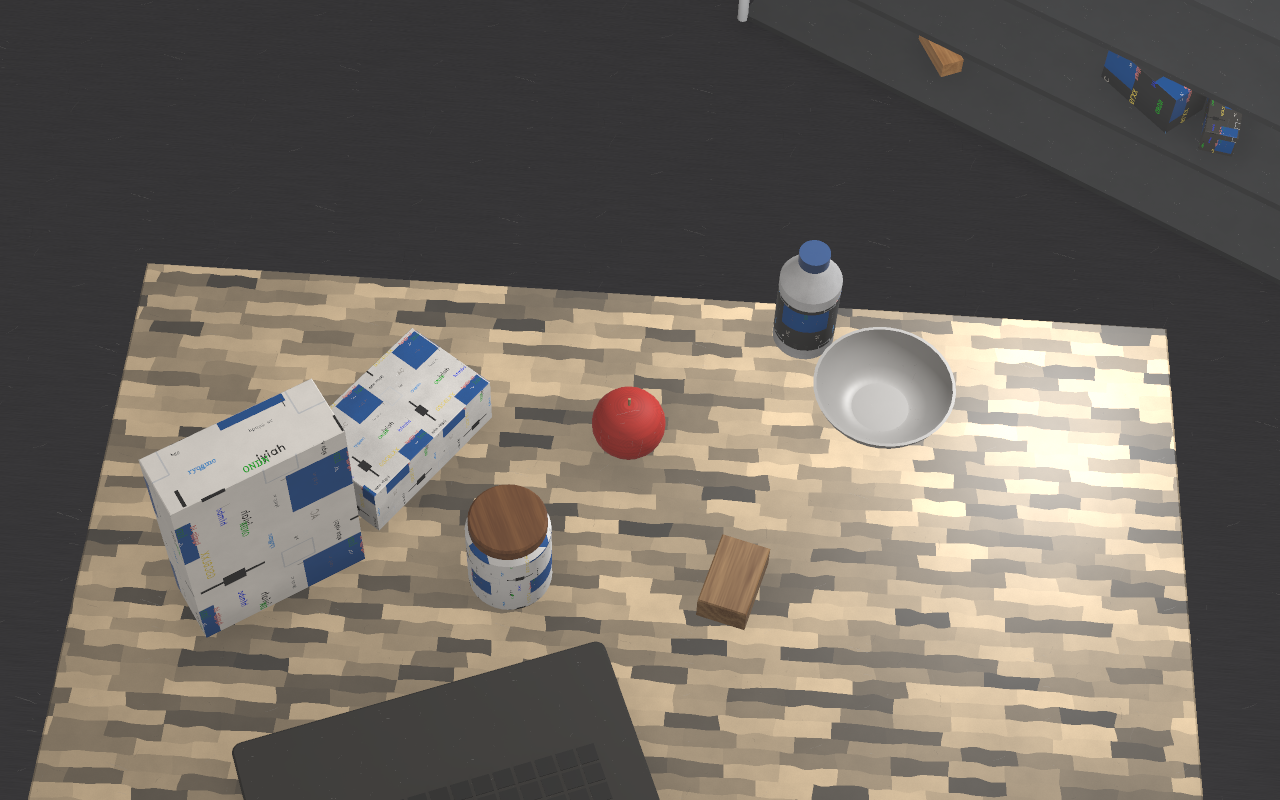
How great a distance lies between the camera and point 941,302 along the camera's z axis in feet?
9.88

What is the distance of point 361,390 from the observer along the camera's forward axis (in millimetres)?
2119

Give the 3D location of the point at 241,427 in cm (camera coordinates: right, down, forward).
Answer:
(-33.4, 2.3, 190.8)

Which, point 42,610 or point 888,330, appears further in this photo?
point 42,610

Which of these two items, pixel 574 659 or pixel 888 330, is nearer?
pixel 574 659

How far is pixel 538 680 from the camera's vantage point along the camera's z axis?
201.9 cm

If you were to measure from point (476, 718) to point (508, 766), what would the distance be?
0.177 feet

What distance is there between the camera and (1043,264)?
305.1 cm

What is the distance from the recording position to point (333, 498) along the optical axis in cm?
198.1

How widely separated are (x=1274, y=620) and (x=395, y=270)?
1208 mm

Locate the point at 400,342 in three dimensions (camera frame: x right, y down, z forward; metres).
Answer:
(-0.226, -0.054, 2.150)

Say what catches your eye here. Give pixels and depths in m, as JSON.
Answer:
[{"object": "bottle", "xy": [807, 302], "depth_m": 2.148}, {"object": "box", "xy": [256, 506], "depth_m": 1.923}]

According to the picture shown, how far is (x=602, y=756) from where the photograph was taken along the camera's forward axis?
198.1 cm

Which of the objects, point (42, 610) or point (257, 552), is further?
point (42, 610)

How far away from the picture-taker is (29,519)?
2801 mm

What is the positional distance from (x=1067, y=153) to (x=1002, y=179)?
10.1 centimetres

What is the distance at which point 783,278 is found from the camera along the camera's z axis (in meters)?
2.16

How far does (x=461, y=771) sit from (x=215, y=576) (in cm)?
27.2
